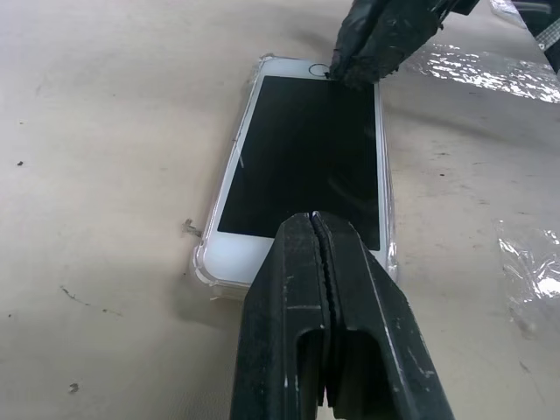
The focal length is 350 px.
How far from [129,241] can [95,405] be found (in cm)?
4.6

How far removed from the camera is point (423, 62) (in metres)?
0.188

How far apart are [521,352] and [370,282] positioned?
2.73 inches

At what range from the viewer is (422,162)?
0.141 m

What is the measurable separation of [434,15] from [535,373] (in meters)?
0.128

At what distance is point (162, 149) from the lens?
0.131 m

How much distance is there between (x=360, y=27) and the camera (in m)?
0.143

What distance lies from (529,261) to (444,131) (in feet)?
0.217

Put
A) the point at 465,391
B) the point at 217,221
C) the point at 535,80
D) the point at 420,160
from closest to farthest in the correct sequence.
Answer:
the point at 465,391 < the point at 217,221 < the point at 420,160 < the point at 535,80

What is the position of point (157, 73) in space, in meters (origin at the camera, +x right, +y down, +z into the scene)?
(-0.056, -0.063, 0.156)

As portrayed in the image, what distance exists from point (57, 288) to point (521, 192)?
16.9 cm

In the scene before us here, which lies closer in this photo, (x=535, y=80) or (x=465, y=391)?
(x=465, y=391)

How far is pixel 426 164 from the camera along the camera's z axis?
0.462 feet

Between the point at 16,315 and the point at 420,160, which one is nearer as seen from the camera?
the point at 16,315

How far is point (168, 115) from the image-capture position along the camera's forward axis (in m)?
0.140

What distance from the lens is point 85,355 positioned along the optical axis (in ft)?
0.287

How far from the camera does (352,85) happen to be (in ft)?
0.508

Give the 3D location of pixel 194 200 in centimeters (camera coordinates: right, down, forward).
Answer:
(-2.9, -0.4, 11.9)

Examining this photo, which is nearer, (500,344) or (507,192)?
(500,344)

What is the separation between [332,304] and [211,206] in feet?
0.222

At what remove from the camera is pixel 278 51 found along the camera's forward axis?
0.176m

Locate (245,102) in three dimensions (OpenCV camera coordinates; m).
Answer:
(-0.015, -0.048, 0.151)

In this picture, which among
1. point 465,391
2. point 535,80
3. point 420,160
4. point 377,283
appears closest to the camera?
point 377,283
